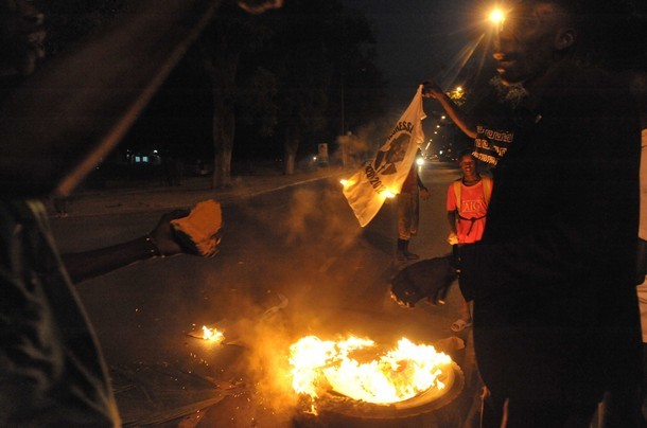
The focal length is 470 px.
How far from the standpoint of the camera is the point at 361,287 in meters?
6.75

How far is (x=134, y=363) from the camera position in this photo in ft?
14.0

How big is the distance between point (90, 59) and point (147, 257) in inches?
32.9

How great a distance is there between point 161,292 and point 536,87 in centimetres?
599

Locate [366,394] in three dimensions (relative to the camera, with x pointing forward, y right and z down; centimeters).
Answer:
(341, 31, 130)

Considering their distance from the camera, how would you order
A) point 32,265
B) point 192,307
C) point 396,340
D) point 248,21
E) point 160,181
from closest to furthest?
1. point 32,265
2. point 396,340
3. point 192,307
4. point 248,21
5. point 160,181

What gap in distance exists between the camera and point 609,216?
150 centimetres

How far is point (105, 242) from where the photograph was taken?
1020 centimetres

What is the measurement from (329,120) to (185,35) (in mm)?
45355

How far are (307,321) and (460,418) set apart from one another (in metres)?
2.27

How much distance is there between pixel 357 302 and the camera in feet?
19.9

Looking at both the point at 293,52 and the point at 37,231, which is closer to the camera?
the point at 37,231

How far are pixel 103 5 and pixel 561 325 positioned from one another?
14.3 m

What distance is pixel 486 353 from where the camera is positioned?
5.70ft

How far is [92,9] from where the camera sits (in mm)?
12852

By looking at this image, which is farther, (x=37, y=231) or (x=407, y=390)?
(x=407, y=390)

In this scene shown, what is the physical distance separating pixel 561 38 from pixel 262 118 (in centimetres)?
2453

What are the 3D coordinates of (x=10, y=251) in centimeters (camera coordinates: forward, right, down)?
(95, -63, 8)

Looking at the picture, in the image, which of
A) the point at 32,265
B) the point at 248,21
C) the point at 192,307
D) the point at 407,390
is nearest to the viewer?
the point at 32,265

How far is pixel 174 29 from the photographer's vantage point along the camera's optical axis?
1.15 metres

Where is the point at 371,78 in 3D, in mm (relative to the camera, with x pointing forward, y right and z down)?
(54250, 5529, -15493)

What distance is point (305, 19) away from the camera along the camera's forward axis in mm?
29953
